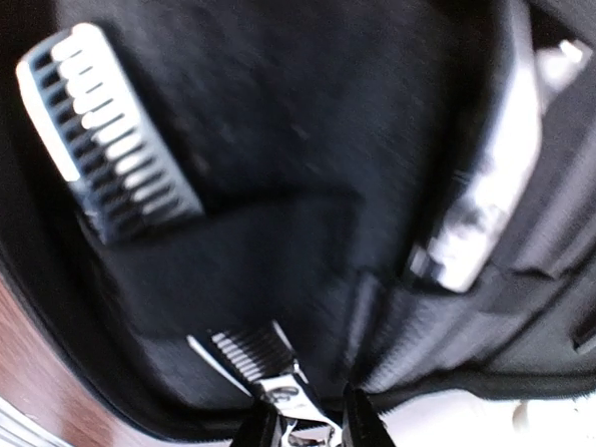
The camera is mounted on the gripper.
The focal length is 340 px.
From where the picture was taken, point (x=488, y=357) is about 10.7 cm away.
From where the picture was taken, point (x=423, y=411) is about 19.0 cm away.
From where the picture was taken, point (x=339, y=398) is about 9.4 cm away.
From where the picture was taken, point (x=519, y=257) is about 6.2 cm away.
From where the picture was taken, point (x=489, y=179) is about 3.9 cm away.
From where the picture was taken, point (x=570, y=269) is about 7.0 cm away.
